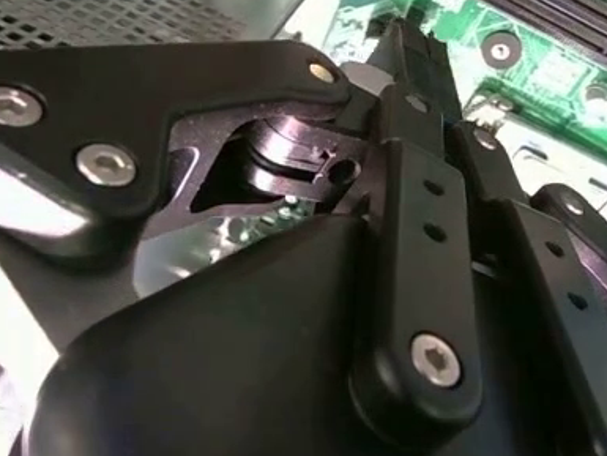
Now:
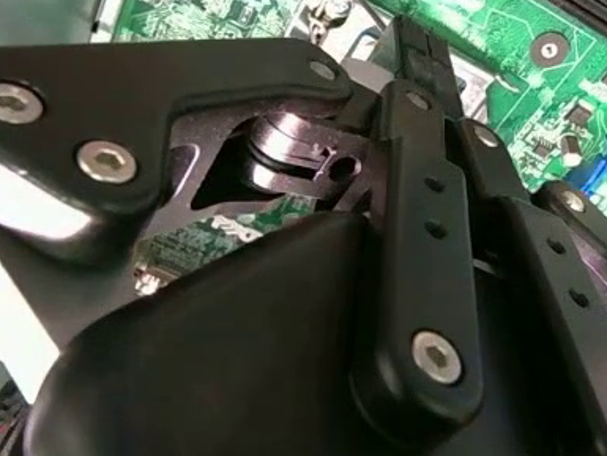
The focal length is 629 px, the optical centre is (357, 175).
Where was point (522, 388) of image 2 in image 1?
on the gripper
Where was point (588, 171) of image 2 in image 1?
out of view
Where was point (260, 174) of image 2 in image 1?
moved
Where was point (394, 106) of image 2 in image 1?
on the gripper
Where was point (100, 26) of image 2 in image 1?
hidden
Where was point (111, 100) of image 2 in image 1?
on the gripper
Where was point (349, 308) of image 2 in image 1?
on the gripper
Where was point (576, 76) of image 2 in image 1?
out of view
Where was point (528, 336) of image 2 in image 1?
on the gripper
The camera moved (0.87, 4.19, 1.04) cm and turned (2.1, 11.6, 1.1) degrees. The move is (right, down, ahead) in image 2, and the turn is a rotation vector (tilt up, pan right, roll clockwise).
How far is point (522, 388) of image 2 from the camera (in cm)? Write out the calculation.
Match in image 1: it moves with the camera, so can't triangulate
Depth ≈ 8.3 cm
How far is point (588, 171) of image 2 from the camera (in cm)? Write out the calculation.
Match in image 1: out of view, so can't triangulate
Depth ≈ 20.7 cm
